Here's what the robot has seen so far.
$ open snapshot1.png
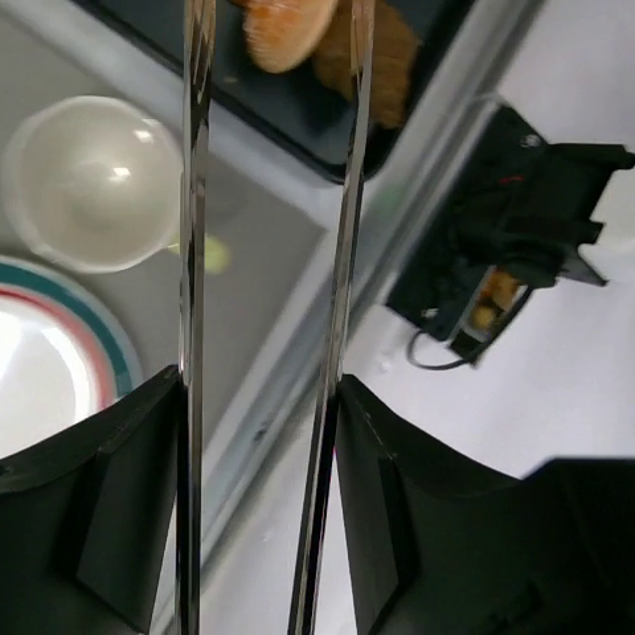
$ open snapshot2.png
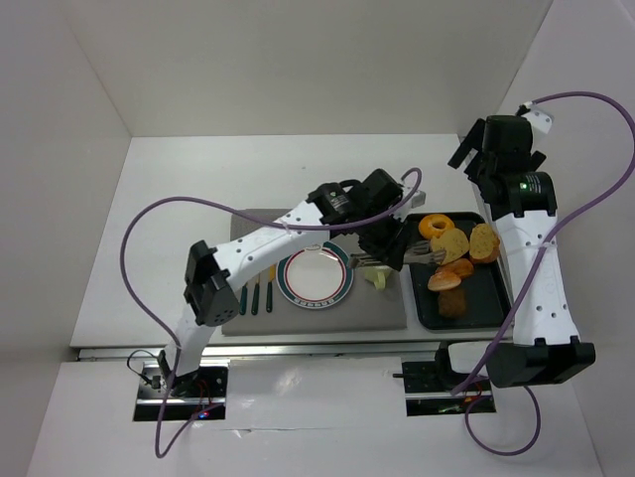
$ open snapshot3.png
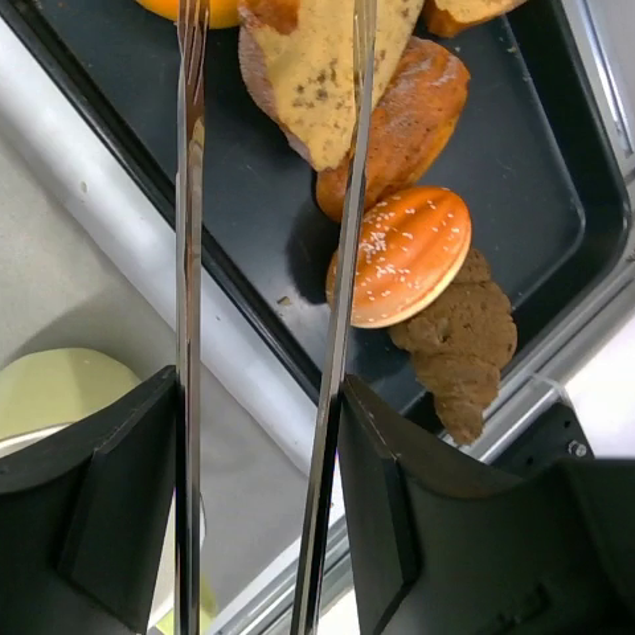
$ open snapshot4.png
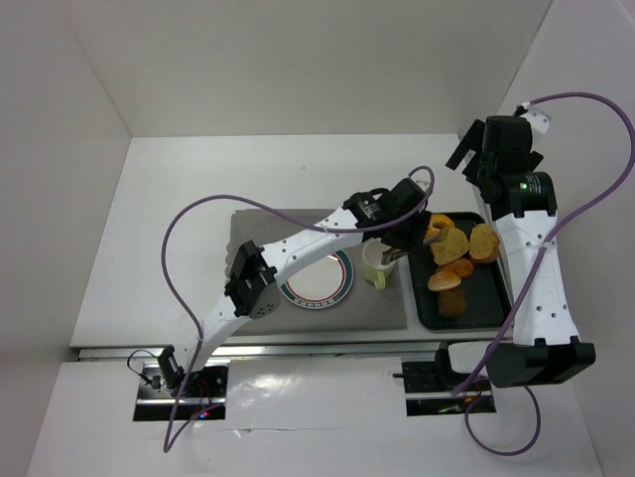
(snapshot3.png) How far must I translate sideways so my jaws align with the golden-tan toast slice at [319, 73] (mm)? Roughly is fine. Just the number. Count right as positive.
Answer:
22
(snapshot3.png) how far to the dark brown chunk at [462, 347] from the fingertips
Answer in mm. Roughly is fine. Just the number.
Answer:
157
